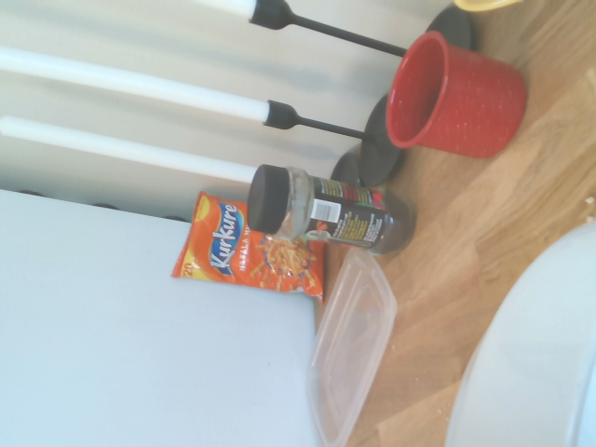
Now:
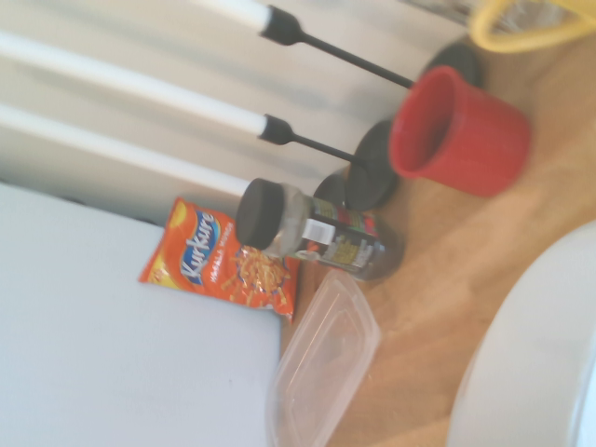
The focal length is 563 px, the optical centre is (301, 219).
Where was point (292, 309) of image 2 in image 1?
[322, 290]
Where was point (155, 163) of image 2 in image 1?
[172, 162]
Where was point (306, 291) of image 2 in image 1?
[333, 271]
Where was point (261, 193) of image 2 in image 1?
[265, 178]
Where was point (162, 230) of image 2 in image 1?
[189, 225]
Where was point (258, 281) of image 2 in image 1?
[285, 266]
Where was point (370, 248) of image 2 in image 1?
[379, 221]
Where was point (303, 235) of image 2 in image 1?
[310, 215]
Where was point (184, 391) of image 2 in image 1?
[223, 376]
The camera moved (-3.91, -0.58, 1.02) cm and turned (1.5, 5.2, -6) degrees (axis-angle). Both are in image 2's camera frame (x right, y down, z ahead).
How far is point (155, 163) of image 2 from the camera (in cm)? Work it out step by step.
In image 1: (172, 162)
Lens distortion: small
Corrected for the turn = (172, 162) rotated by (-1.5, -5.2, 6) degrees = (124, 159)
Shift in x = 124 − 155 = -31 px
Pixels from centre = 124 − 301 = -177 px
Depth = (focal length × move right − pixels from centre × move ahead) / shift = (563 × (-3.91) − (-177) × 1.02) / (-31) = (-2201.33 − (-180.54)) / (-31) = -2020.79 / (-31) = 65.2 cm
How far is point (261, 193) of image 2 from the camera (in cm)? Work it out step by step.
In image 1: (265, 178)
Lens distortion: small
Corrected for the turn = (265, 178) rotated by (-1.5, -5.2, 6) degrees = (217, 186)
Shift in x = 217 − 261 = -44 px
Pixels from centre = 217 − 301 = -84 px
Depth = (focal length × move right − pixels from centre × move ahead) / shift = (563 × (-3.91) − (-84) × 1.02) / (-44) = (-2201.33 − (-85.68)) / (-44) = -2115.65 / (-44) = 48.1 cm
